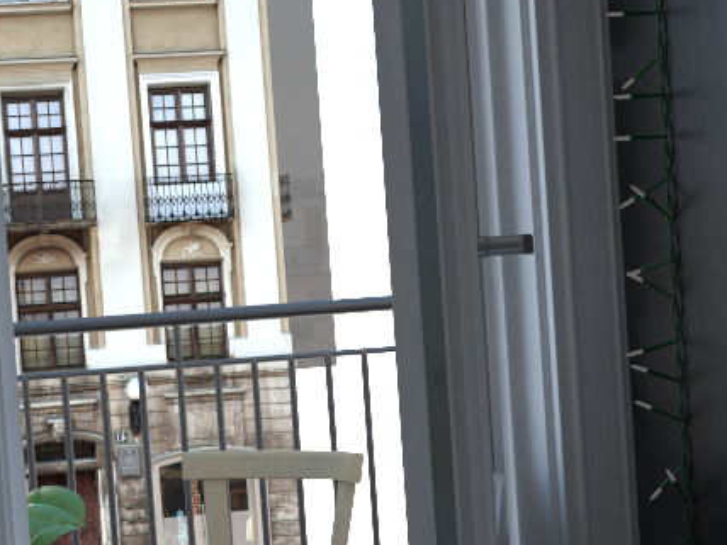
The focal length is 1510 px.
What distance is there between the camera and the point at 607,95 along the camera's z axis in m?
1.74

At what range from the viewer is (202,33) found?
79.7ft

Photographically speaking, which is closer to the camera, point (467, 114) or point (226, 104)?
point (467, 114)

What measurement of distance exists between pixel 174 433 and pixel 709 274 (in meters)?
22.8

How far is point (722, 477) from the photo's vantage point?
1.51 metres

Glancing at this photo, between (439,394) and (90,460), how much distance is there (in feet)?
75.1

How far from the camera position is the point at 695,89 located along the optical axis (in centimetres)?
153

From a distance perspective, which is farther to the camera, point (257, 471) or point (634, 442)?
point (257, 471)

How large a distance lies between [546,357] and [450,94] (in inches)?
21.6

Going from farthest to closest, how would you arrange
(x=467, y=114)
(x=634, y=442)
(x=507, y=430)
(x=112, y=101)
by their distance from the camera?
1. (x=112, y=101)
2. (x=507, y=430)
3. (x=634, y=442)
4. (x=467, y=114)

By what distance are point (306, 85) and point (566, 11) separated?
44101 mm

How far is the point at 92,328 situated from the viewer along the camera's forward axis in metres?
3.79

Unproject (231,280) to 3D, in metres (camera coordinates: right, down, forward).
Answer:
(-2.13, 0.14, 24.30)

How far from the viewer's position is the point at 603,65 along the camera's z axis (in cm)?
174

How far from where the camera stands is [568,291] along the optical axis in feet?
5.65

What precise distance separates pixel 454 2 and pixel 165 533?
76.6ft

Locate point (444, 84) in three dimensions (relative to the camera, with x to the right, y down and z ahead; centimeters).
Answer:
(7, -16, 128)

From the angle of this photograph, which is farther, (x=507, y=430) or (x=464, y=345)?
(x=507, y=430)

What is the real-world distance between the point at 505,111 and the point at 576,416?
14.6 inches

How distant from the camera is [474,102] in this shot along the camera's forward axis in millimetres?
1807

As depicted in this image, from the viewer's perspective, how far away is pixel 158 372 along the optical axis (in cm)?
2382

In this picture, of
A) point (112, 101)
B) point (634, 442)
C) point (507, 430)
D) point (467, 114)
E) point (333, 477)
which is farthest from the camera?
point (112, 101)

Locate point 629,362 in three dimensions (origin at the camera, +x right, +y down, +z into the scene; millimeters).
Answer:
(297, 102, 1715)
